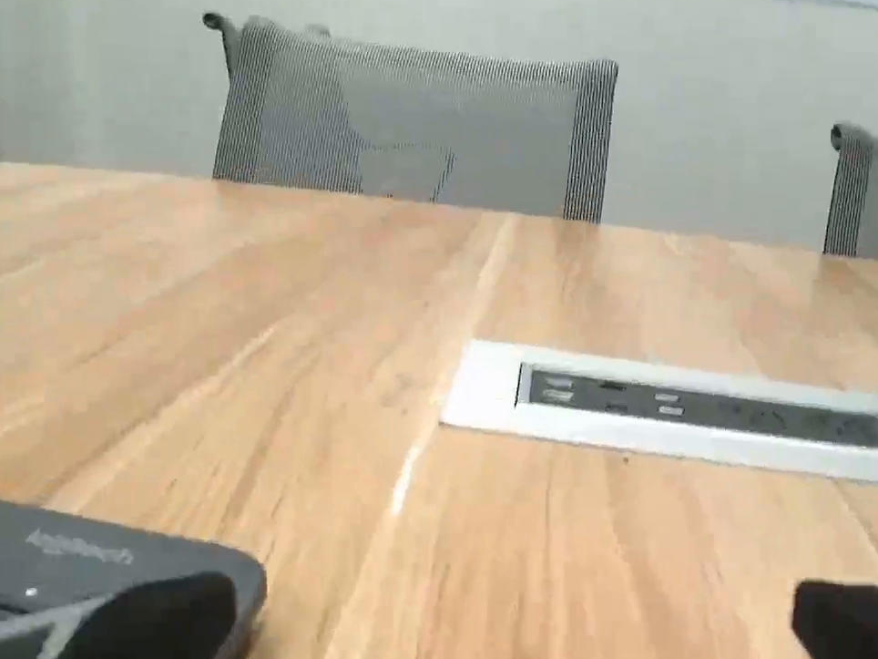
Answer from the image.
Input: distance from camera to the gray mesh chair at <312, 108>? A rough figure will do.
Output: 104 cm, roughly.
